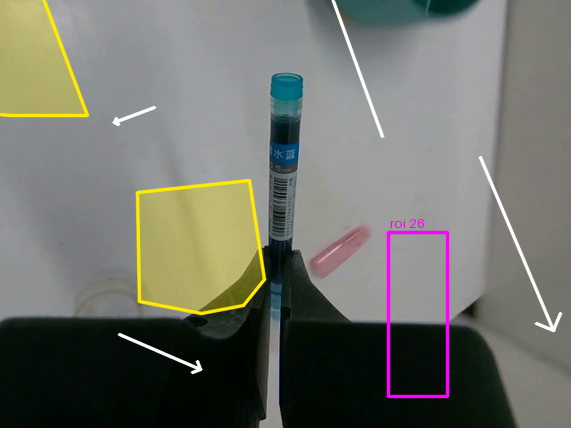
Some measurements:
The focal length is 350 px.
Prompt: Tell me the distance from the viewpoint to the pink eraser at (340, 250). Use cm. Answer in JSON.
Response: {"estimate_cm": 41.2}

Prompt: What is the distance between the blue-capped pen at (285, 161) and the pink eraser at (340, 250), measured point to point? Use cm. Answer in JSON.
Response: {"estimate_cm": 31.2}

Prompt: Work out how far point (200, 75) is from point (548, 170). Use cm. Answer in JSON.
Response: {"estimate_cm": 48.3}

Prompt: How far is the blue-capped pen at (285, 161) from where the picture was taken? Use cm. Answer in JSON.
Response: {"estimate_cm": 11.1}

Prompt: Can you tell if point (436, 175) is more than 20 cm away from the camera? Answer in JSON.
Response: {"estimate": true}

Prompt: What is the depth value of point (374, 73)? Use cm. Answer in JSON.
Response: {"estimate_cm": 36.7}

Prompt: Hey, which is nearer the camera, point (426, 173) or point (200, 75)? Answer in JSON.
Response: {"estimate": "point (200, 75)"}

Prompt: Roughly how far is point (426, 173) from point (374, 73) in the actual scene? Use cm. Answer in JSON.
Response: {"estimate_cm": 16.4}

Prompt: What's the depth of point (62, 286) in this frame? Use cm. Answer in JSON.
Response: {"estimate_cm": 26.8}

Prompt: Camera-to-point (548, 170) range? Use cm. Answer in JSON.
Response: {"estimate_cm": 48.6}

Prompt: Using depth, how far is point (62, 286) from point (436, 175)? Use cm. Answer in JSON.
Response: {"estimate_cm": 44.2}

